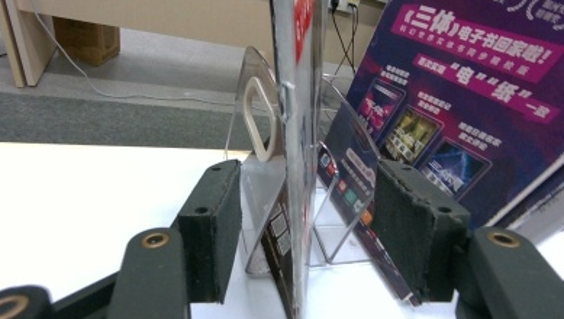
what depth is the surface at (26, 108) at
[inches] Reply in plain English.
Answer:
The surface at (26, 108) has a depth from the camera of 49.2 inches.
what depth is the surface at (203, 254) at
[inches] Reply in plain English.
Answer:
The surface at (203, 254) has a depth from the camera of 2.9 inches.
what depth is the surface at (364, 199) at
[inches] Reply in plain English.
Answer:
The surface at (364, 199) has a depth from the camera of 9.9 inches.
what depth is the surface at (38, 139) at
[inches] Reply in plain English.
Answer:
The surface at (38, 139) has a depth from the camera of 45.3 inches.
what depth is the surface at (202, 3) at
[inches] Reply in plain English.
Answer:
The surface at (202, 3) has a depth from the camera of 51.8 inches.
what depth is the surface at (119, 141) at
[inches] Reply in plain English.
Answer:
The surface at (119, 141) has a depth from the camera of 49.8 inches.
